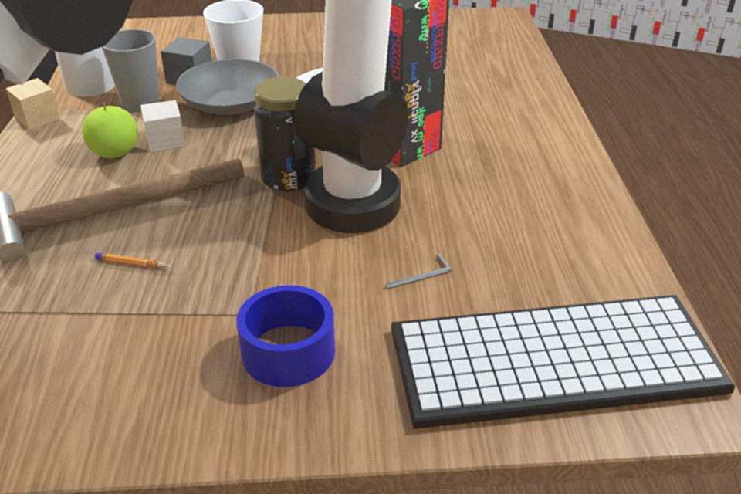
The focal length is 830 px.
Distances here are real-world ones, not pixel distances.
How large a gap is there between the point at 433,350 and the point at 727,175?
2149 mm

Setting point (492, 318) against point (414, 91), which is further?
point (414, 91)

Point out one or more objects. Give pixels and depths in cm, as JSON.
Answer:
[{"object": "hammer", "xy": [103, 203], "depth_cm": 99.1}, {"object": "jar", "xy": [280, 135], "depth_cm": 98.5}]

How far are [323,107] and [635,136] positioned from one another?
2153 mm

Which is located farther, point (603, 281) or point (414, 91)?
point (414, 91)

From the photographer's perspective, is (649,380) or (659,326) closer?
(649,380)

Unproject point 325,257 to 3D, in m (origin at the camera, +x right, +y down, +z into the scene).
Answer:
(-0.051, 0.012, 0.939)

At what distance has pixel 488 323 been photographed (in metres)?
0.83

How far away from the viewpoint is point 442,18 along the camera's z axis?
100.3 centimetres

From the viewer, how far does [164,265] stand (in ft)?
3.01

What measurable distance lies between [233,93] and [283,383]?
0.60 m

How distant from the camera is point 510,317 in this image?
2.733ft

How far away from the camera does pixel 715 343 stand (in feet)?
6.69

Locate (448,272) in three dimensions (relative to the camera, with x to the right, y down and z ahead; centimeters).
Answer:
(8.6, 2.9, 91.5)

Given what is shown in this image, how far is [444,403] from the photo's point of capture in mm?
745

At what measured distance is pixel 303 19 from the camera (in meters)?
1.48

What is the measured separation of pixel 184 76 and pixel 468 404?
717 mm

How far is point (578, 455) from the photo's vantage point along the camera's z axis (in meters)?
0.72
